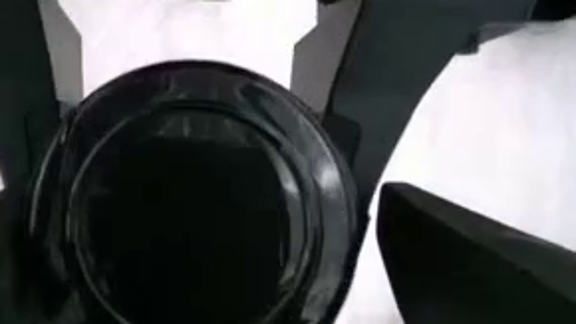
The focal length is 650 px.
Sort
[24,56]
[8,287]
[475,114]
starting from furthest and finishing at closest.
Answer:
[475,114], [24,56], [8,287]

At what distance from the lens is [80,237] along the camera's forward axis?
0.280 feet

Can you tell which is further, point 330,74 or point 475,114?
point 475,114

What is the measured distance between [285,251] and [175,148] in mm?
20

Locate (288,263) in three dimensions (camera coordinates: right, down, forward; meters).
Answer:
(0.000, 0.013, 0.090)

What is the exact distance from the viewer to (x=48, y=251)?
0.086 metres

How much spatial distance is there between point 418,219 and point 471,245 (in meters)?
0.013

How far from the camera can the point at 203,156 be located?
8.8cm

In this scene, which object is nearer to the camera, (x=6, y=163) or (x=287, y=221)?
(x=287, y=221)

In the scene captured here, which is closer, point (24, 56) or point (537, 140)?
point (24, 56)

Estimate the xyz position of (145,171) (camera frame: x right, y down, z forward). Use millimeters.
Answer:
(-19, 1, 87)

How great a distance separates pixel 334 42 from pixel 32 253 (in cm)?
7.1

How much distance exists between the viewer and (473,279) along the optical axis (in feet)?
0.285

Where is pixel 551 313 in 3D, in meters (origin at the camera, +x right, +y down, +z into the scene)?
(0.026, 0.015, 0.075)

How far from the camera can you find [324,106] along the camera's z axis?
0.126 metres

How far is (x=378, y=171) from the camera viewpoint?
0.130 metres

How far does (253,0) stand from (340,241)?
0.389 meters

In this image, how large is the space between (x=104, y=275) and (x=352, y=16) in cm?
6.4

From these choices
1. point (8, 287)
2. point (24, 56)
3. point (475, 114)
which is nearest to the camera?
point (8, 287)

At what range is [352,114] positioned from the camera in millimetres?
126

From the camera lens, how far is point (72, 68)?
0.124m

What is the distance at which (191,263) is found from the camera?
0.288 feet
